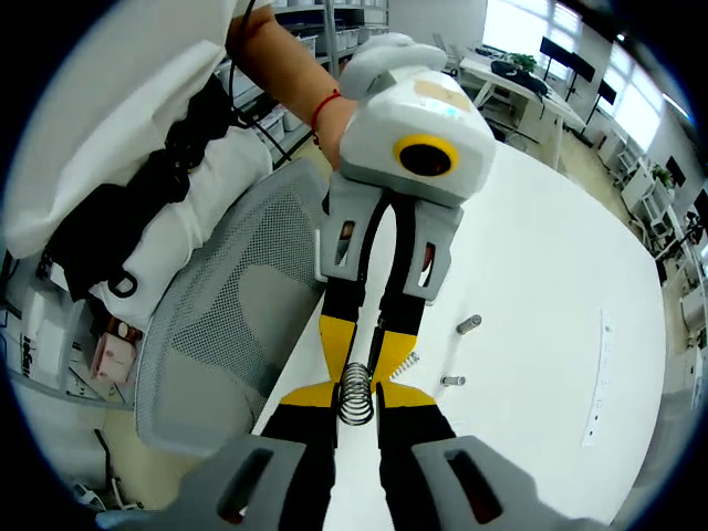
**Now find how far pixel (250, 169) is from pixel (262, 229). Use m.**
approximately 0.084 m

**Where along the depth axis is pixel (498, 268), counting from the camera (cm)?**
approximately 36.0 cm

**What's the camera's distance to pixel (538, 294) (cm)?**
approximately 33.3 cm

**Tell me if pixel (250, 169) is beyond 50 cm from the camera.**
no

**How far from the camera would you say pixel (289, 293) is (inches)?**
approximately 13.9 in

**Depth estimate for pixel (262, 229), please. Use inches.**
approximately 11.6 in

